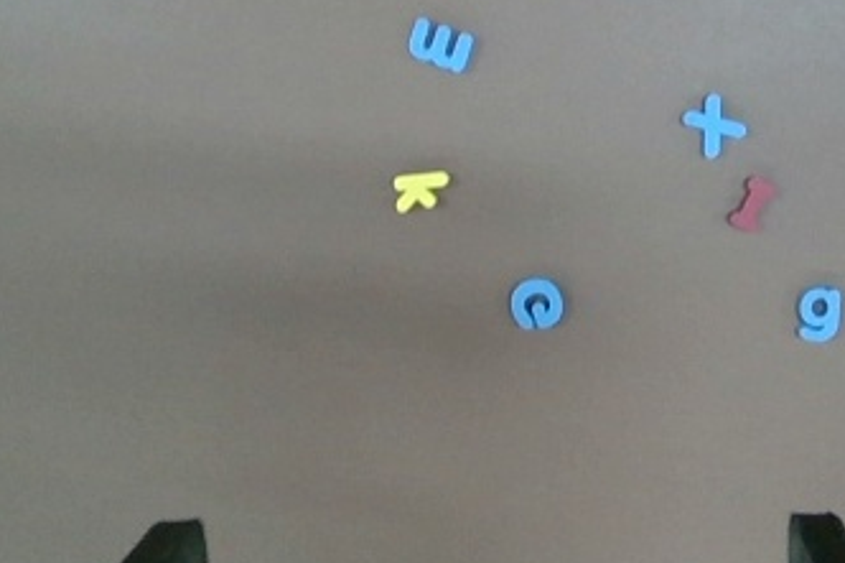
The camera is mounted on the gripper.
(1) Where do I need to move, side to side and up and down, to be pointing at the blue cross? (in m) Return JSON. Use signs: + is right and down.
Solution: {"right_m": 0.10, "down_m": -0.04}
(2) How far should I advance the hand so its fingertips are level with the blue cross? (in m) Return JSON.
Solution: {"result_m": 0.43}
